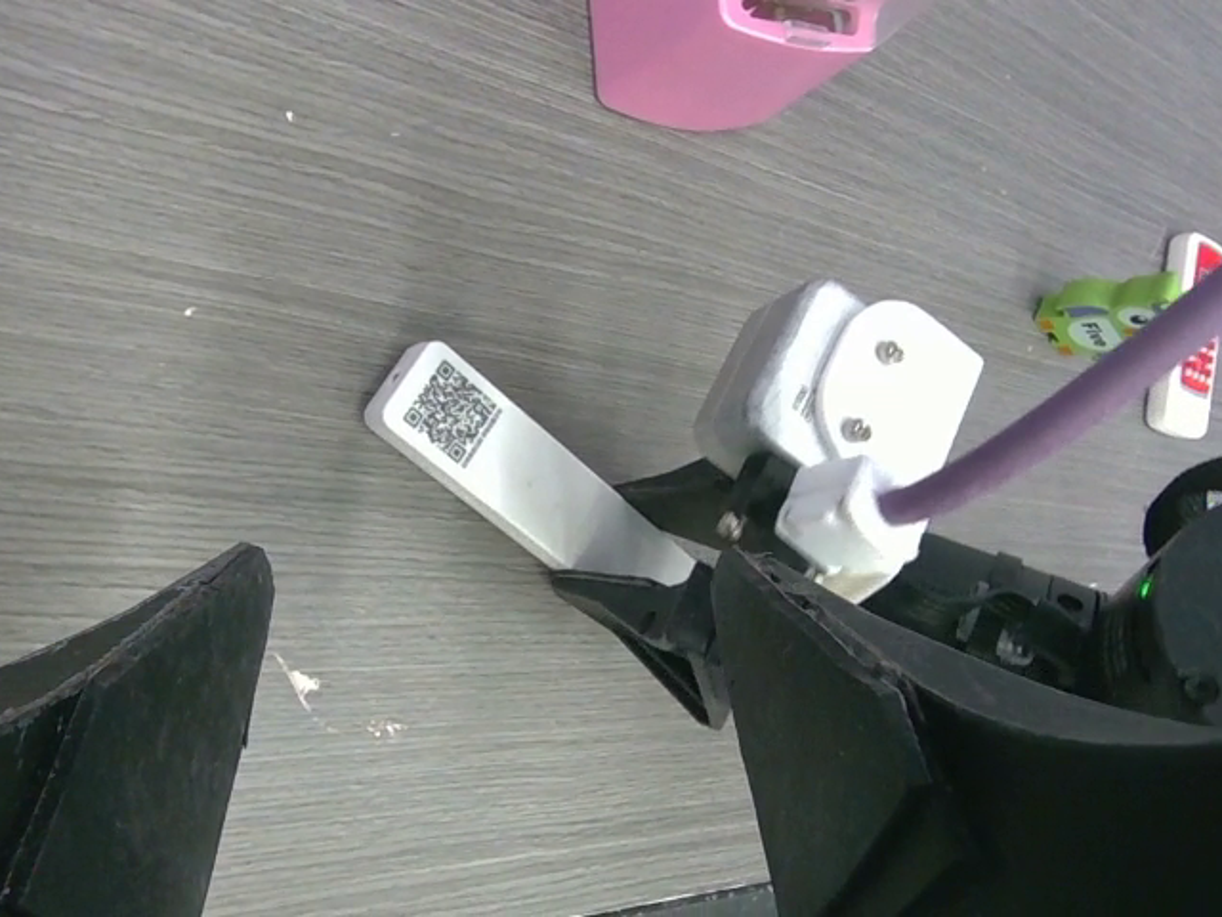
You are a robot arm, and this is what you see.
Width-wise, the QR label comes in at three centimetres.
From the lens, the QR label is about twenty-eight centimetres away.
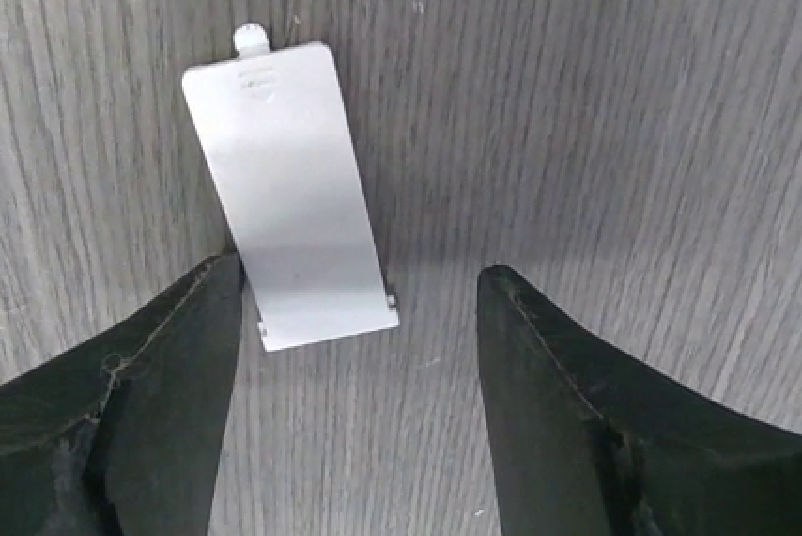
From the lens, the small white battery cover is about thirteen centimetres away.
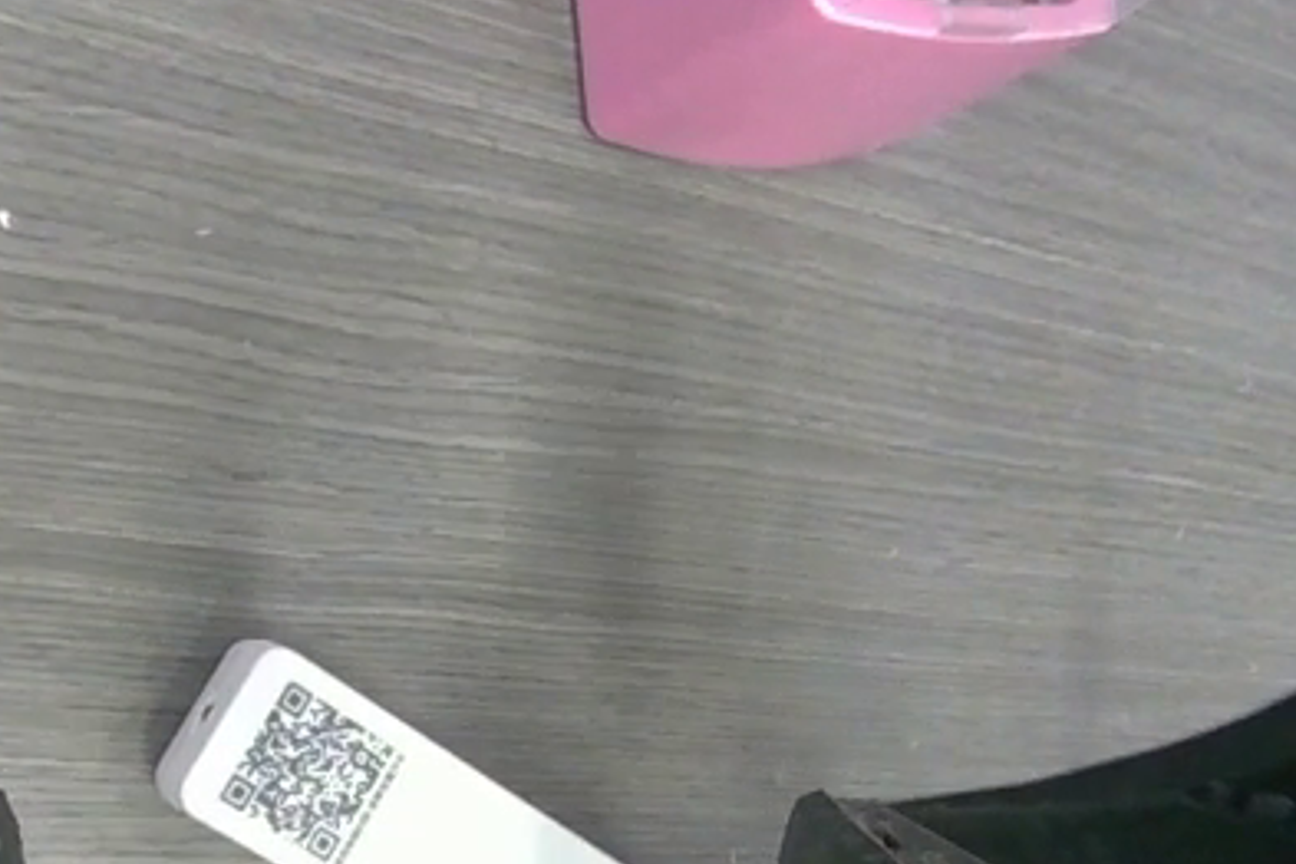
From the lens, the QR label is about twenty-six centimetres away.
